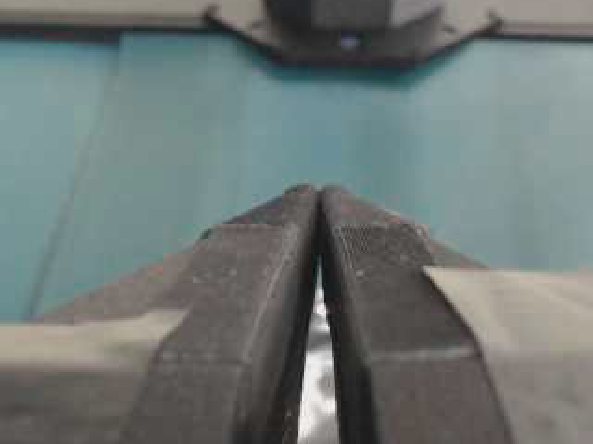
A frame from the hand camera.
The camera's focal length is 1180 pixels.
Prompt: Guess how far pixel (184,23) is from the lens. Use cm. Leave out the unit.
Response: 74.1

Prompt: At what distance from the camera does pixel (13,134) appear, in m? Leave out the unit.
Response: 0.659

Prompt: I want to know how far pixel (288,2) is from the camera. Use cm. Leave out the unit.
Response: 70.8

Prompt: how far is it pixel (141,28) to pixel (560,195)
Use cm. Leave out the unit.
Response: 29.9

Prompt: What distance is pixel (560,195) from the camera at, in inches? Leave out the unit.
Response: 23.2

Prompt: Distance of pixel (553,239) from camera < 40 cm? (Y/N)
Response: N

